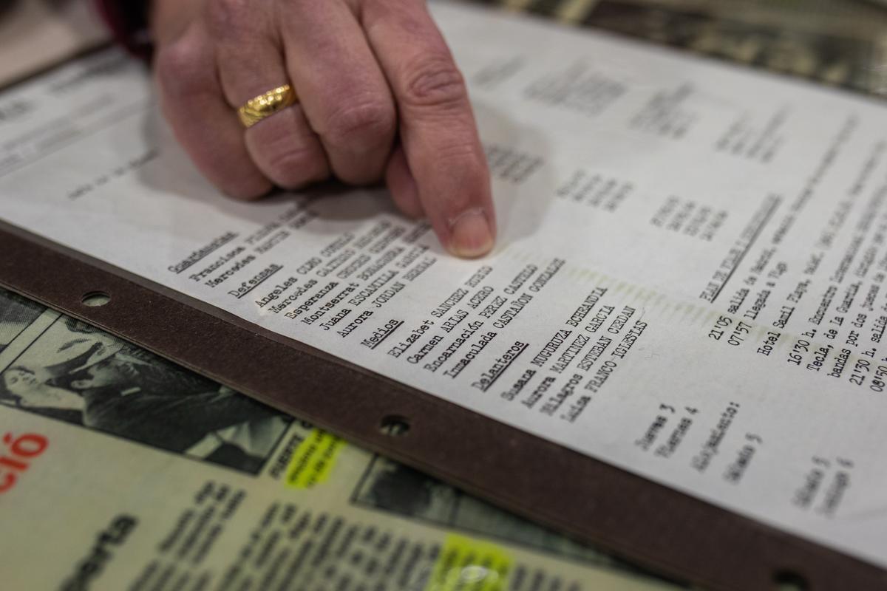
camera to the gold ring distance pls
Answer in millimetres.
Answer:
Roughly 390 millimeters
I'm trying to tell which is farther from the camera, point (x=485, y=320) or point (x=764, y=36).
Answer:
Point (x=764, y=36)
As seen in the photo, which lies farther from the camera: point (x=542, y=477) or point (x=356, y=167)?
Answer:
Point (x=356, y=167)
